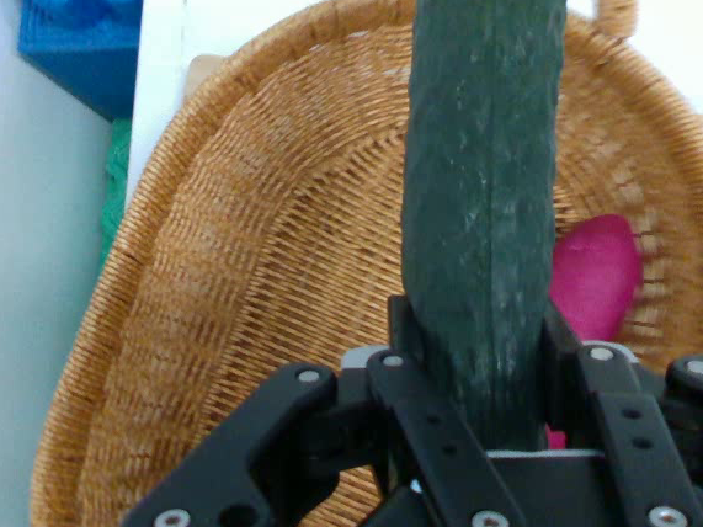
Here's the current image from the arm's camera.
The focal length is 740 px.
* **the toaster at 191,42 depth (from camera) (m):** no toaster in this image
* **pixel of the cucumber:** 484,177
